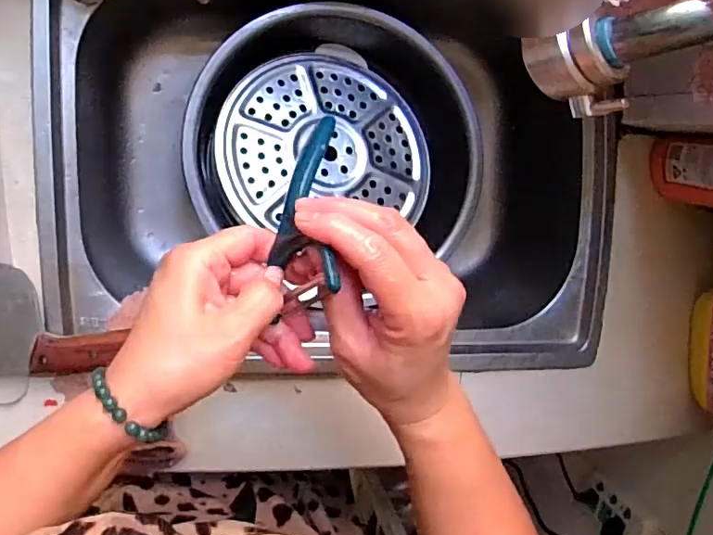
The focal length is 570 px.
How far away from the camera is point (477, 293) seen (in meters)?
0.66

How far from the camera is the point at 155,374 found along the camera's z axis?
0.26 meters

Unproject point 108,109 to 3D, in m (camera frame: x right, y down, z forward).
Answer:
(-0.242, -0.168, 0.531)

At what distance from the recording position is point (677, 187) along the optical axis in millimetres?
526

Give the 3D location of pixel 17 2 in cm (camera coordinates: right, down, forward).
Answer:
(-25.4, -23.1, 37.3)

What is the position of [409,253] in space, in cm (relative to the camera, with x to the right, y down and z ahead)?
(2.7, -0.7, 28.3)

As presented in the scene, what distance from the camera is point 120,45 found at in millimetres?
529

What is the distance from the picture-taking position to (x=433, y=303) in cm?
27.5

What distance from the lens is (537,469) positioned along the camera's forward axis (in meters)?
1.14

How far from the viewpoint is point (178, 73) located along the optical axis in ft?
1.95

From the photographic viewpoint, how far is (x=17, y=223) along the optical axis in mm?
405

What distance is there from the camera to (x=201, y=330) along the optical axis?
273mm
